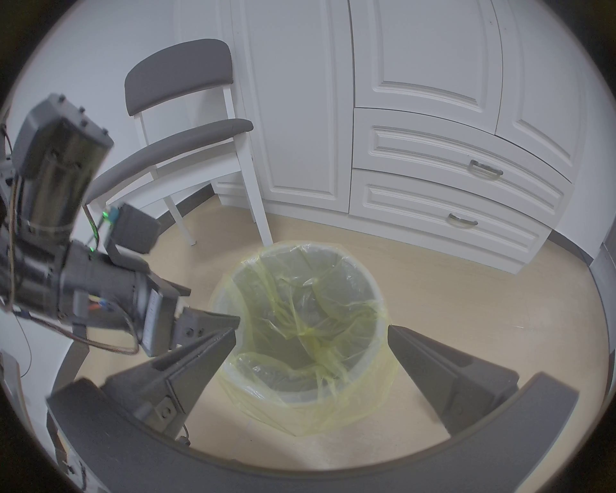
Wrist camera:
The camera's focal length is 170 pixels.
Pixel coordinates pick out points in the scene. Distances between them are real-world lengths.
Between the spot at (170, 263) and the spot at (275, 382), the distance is 0.75 meters.
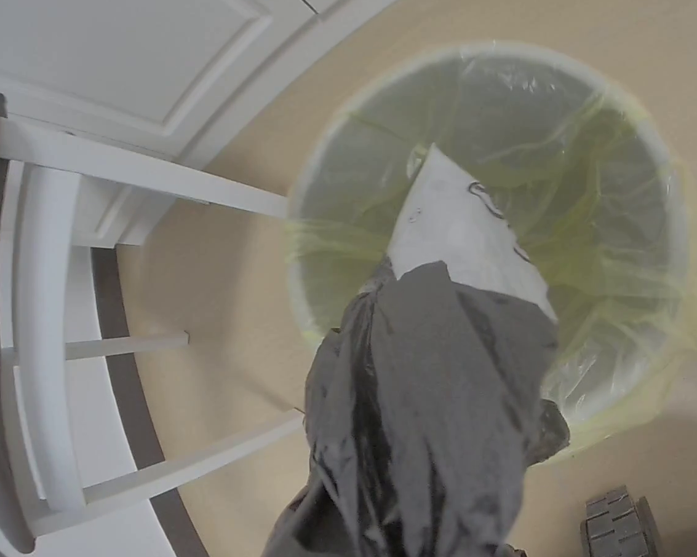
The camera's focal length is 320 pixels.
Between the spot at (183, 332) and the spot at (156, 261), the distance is 0.24 meters.
